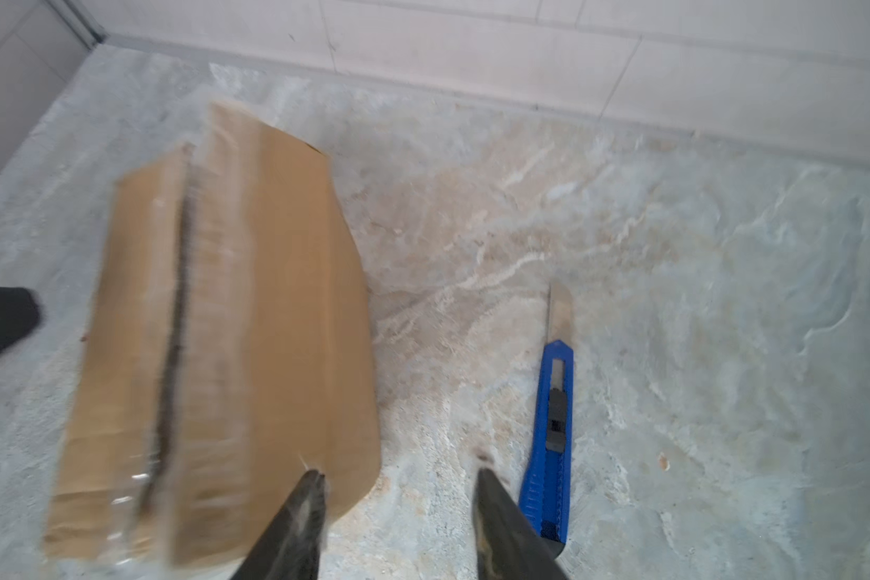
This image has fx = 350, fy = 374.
(1) Which direction, left or right, aligns the end effector with the long blue utility knife?
Solution: Right
(2) What distance along the pointing axis separates the jaws from the long blue utility knife?
Solution: Approximately 106mm
